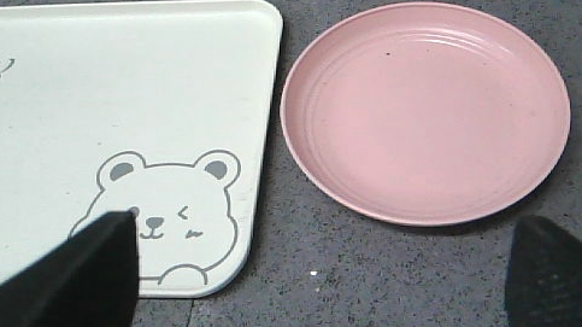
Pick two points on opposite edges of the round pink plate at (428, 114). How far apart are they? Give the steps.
Physical size ≈ 19.8 cm
Edges: (281, 114), (569, 114)
Size in pixels = 569 − 281 = 288 px
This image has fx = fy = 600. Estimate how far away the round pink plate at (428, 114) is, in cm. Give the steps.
Depth = focal length × physical size / size in pixels = 600 × 19.8 / 288 = 41.2 cm
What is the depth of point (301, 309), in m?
0.37
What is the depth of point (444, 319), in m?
0.35
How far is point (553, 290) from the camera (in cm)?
10.2
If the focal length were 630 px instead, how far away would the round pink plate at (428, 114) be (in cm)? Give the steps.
Depth = focal length × physical size / size in pixels = 630 × 19.8 / 288 = 43.3 cm
